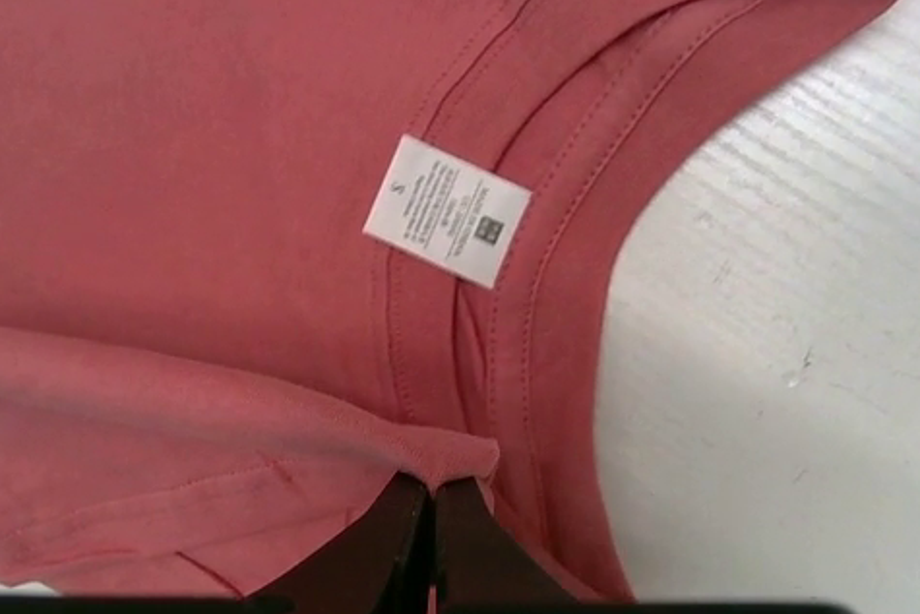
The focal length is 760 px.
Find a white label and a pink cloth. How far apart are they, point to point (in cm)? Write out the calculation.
White label: at (440, 208), depth ≈ 18.2 cm
Pink cloth: at (148, 367), depth ≈ 19.1 cm
Offset across the image ≈ 8.3 cm
Depth offset = 19.1 - 18.2 = 0.9 cm
Distance = √(offset across the image² + depth offset²) = √(8.3² + 0.9²) = 8.3 cm
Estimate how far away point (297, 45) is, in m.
0.184
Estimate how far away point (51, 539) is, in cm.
21.6
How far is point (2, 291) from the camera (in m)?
0.212
